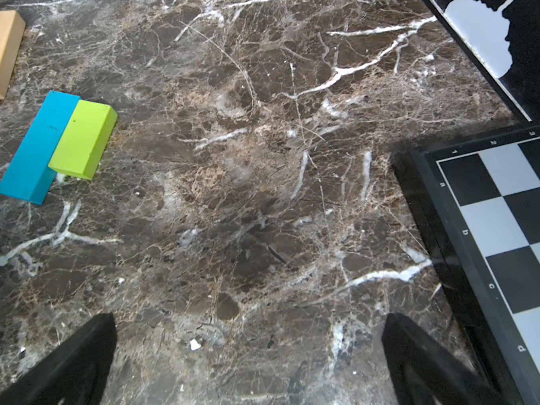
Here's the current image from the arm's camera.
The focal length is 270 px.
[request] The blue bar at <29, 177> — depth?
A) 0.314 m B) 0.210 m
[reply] B) 0.210 m
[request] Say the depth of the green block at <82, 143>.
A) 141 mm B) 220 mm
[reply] B) 220 mm
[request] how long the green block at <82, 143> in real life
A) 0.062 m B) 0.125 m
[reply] A) 0.062 m
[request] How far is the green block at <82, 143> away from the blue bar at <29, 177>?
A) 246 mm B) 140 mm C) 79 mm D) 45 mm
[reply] D) 45 mm
